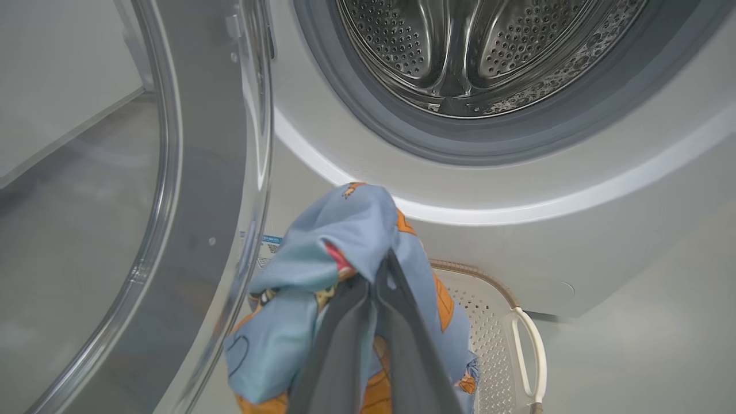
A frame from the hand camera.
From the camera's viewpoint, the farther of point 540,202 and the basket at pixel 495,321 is the basket at pixel 495,321.
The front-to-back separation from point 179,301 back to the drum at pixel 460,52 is 338 millimeters.
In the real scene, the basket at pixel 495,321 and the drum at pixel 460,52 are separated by 462 millimeters, point to point.
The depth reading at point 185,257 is 183 millimeters.
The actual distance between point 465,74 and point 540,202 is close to 323 millimeters.
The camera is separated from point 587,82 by 270 millimeters.
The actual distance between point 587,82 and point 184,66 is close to 346 millimeters.
